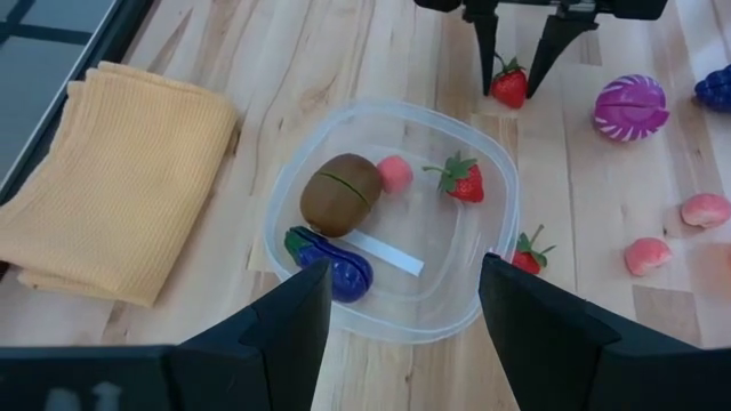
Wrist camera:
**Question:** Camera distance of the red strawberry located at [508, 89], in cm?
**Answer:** Maybe 33.7 cm.

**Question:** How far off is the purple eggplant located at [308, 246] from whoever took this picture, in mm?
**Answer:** Approximately 268 mm.

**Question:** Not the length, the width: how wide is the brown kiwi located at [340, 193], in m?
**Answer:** 0.064 m, roughly.

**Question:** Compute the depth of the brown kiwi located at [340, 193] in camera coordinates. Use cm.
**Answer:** About 26.1 cm from the camera.

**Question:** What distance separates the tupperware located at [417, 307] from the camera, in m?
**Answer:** Roughly 0.276 m.

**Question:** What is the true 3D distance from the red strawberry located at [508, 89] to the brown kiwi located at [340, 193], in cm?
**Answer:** Best guess: 19.3 cm.

